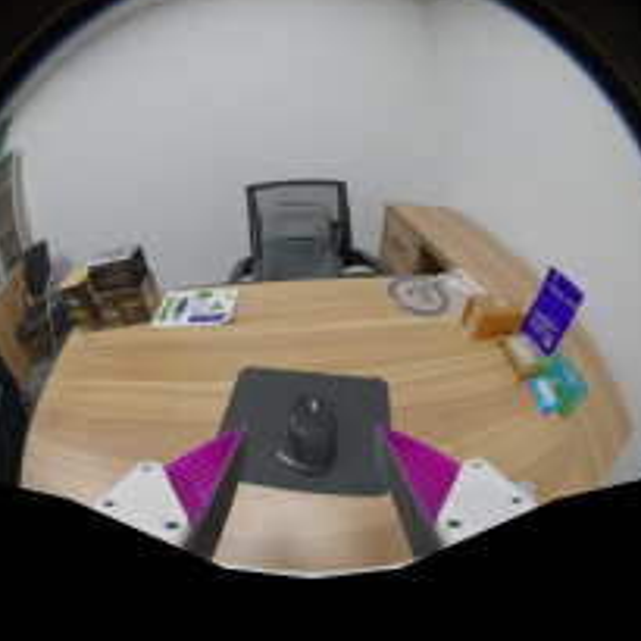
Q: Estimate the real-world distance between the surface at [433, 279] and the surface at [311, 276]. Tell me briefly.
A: Approximately 0.452 m.
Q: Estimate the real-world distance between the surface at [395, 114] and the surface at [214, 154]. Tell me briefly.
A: Approximately 1.120 m.
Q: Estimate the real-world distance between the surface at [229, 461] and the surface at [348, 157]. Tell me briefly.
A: Approximately 1.705 m.
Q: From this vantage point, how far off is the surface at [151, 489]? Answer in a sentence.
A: The surface at [151, 489] sits about 0.073 m away.
